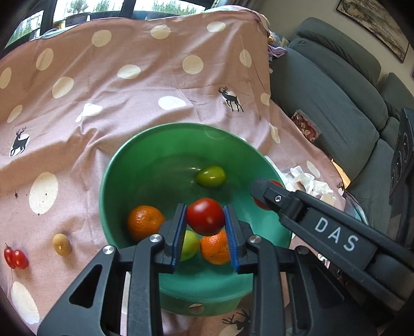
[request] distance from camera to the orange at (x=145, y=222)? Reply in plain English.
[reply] I'd say 14.3 cm.
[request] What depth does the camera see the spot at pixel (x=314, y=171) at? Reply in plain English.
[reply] It's about 43.2 cm away.
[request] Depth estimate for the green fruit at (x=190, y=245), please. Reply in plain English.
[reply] 15.3 cm, roughly.
